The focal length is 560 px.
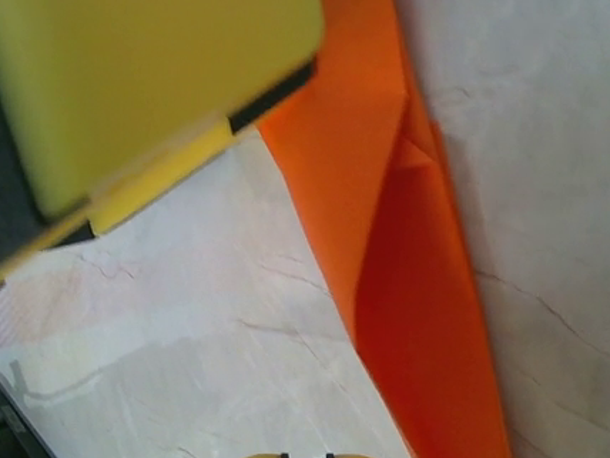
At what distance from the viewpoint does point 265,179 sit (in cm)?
13.8

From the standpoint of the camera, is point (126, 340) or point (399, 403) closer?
point (399, 403)

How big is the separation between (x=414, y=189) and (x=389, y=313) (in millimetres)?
25

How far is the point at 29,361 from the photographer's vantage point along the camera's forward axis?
0.359m

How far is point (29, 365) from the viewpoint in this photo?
36.1 cm

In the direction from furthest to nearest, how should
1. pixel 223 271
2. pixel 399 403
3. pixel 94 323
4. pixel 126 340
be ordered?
pixel 94 323 > pixel 126 340 > pixel 223 271 > pixel 399 403

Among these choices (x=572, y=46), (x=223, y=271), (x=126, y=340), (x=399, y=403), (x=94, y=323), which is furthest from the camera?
(x=94, y=323)

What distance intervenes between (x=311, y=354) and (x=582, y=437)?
6.5cm

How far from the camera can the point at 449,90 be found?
3.79 inches

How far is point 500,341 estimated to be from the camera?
0.096 m

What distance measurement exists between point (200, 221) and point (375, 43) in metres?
0.082

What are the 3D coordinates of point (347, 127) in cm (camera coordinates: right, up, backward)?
(0.8, 1.9, -11.0)

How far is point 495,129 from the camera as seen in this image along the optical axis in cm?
9.1

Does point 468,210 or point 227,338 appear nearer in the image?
point 468,210

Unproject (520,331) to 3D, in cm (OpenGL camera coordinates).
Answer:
(3.6, -1.7, -9.3)

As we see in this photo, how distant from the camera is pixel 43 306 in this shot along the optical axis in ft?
1.010

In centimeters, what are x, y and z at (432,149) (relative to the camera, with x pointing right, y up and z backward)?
(2.2, 1.4, -9.8)

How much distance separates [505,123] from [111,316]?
0.616ft

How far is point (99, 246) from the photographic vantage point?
0.228 m

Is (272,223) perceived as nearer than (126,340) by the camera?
Yes

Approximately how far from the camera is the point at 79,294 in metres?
0.258

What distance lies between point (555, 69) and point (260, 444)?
0.412 ft
